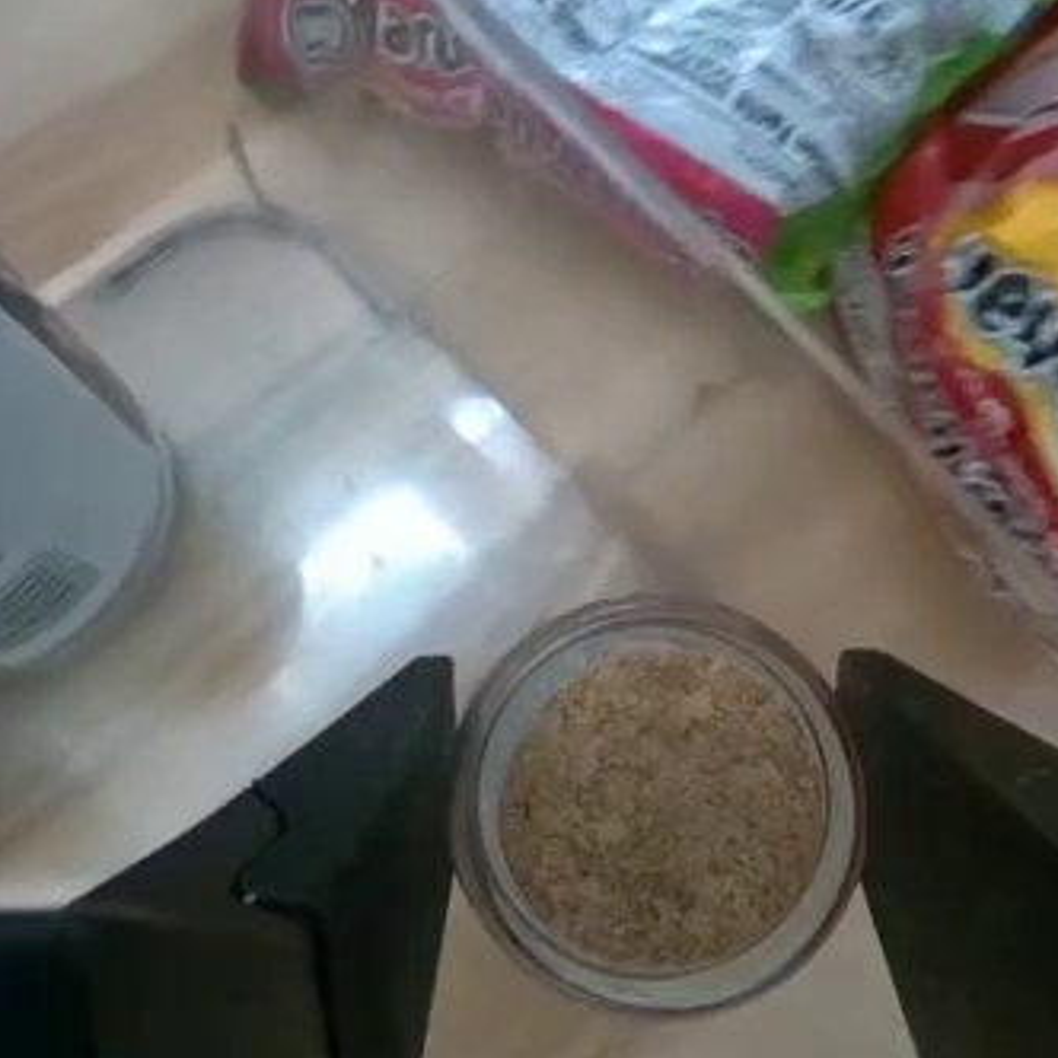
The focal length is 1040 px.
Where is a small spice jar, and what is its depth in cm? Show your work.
Position in the image: (661, 779)
Endpoints: (658, 597), (658, 1011)
Apparent span = 1011 - 597 = 414 px
True span ~ 3.7 cm
Depth = focal length * true span / apparent span = 1040 * 3.7 / 414 = 9.3 cm
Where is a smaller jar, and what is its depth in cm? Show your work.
Position in the image: (626, 626)
Endpoints: (658, 597), (658, 1011)
Apparent span = 1011 - 597 = 414 px
True span ~ 3.7 cm
Depth = focal length * true span / apparent span = 1040 * 3.7 / 414 = 9.3 cm
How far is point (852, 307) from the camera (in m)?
0.182
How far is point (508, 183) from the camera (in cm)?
20.1
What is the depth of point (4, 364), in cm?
11.3
